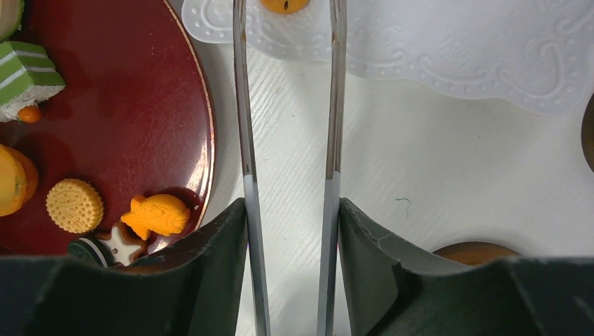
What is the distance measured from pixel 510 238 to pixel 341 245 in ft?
0.549

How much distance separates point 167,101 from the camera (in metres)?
0.228

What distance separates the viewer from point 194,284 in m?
0.068

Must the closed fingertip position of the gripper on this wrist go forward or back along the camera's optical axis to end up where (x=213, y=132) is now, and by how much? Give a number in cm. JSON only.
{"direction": "forward", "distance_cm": 6.0}

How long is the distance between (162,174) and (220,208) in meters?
0.054

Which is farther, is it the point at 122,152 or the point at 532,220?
the point at 122,152

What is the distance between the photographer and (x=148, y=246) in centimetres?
25.8

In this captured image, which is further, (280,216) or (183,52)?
(280,216)

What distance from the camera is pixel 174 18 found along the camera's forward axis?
0.210 m

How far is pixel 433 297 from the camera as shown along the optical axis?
4.9 centimetres

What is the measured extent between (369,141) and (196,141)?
130 mm

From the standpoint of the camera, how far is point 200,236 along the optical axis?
95 millimetres

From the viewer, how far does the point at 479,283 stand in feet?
0.129

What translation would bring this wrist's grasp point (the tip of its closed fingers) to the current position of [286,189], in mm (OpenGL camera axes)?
(-6, 1, -87)

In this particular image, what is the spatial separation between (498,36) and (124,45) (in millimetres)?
255

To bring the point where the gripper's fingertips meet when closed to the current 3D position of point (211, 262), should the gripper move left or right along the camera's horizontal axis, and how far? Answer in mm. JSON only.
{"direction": "left", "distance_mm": 21}

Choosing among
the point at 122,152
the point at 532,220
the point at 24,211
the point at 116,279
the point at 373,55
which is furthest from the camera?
the point at 24,211

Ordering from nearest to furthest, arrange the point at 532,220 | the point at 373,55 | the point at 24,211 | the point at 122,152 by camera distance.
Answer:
the point at 373,55 < the point at 532,220 < the point at 122,152 < the point at 24,211

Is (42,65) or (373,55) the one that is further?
(42,65)

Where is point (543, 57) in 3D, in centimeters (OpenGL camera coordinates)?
(15.2, 6.8, -18.3)

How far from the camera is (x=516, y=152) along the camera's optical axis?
20.6cm

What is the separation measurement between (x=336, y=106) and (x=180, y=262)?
164 millimetres

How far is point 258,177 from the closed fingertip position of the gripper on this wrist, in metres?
0.093

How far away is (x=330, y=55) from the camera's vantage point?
0.655 feet

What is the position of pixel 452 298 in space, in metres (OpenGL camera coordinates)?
(0.024, -0.020, -0.046)

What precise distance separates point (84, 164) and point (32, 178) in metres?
0.040

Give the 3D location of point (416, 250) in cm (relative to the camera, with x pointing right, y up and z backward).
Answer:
(3.4, -2.3, -8.4)
